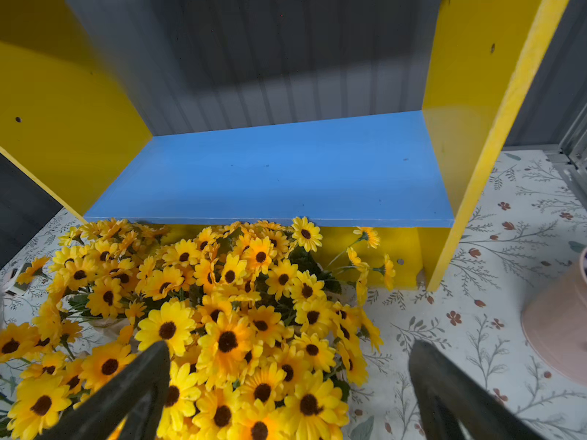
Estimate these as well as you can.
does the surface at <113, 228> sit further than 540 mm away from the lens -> No.
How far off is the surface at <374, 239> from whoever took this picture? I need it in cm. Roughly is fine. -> 29 cm.
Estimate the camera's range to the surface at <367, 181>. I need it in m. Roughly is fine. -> 0.30 m.
